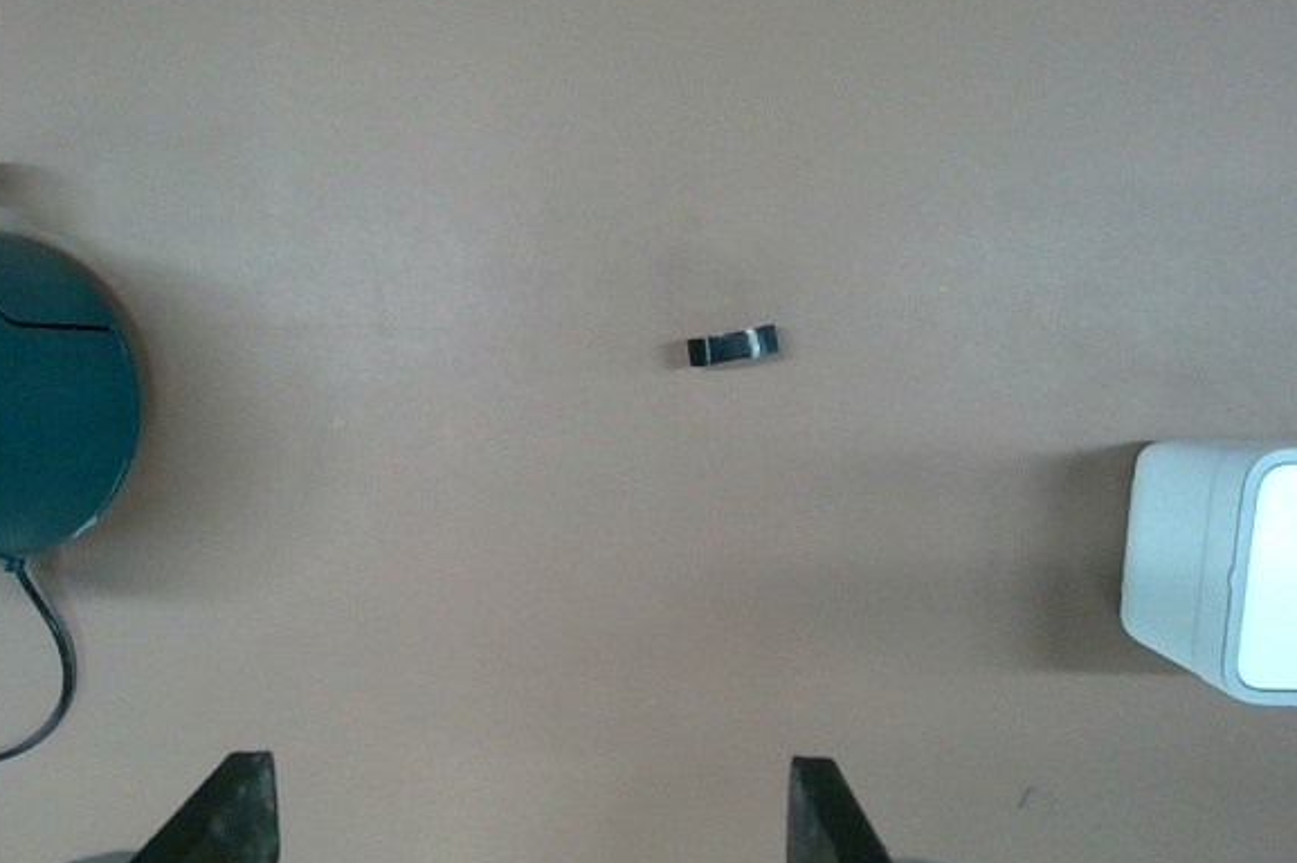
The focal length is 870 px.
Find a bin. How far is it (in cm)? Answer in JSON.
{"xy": [1221, 567], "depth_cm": 49.9}
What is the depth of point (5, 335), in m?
0.494
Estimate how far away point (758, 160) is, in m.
0.583
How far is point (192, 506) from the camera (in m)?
0.632
